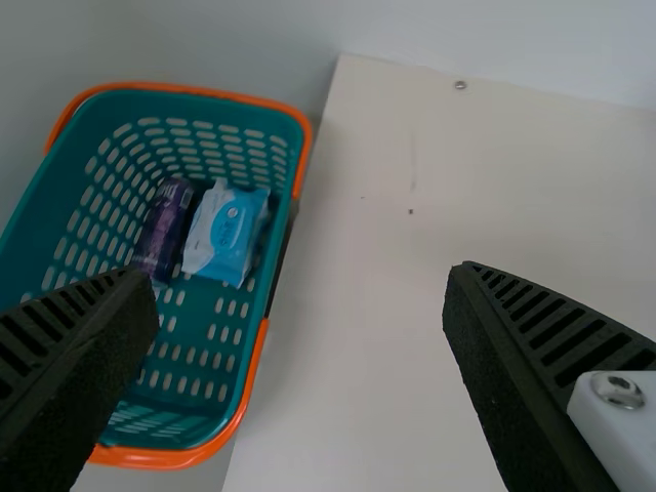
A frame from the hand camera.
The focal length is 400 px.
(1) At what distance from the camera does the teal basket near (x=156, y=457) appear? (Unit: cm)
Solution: Its depth is about 31.8cm.
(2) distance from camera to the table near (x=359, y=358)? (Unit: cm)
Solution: That's 40.0cm.
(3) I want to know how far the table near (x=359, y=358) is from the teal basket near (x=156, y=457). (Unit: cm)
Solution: Somewhere around 19.6cm.
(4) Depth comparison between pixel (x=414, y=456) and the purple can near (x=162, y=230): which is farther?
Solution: Farther: the purple can near (x=162, y=230)
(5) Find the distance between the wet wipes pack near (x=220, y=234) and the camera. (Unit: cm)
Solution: 55.4cm or so.
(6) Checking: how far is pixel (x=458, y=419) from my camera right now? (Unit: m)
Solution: Pixel (x=458, y=419) sits about 0.380m away.
